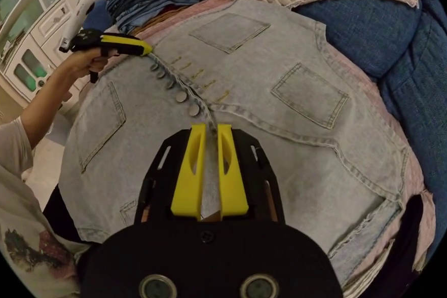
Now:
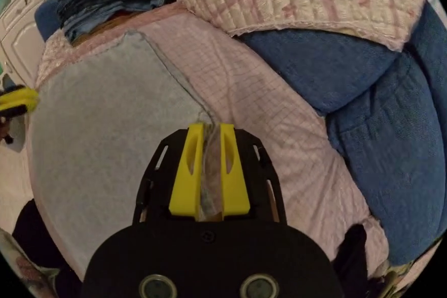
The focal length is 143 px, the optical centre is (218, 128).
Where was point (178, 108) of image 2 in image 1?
[247, 65]
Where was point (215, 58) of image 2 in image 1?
[270, 30]
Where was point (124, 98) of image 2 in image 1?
[192, 61]
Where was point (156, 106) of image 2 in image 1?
[225, 64]
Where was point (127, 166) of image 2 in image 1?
[201, 112]
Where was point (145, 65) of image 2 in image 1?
[207, 38]
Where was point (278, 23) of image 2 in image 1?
out of view
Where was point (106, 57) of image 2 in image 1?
[166, 37]
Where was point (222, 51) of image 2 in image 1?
[274, 26]
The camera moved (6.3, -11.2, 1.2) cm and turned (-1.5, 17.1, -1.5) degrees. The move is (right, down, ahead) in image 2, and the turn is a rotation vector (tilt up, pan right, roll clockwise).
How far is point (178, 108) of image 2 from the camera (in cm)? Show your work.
In image 1: (247, 65)
Lens distortion: too large to triangulate
Depth by eye ≈ 30.1 cm
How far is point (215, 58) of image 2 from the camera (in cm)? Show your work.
In image 1: (270, 30)
Lens distortion: too large to triangulate
Depth by eye ≈ 38.3 cm
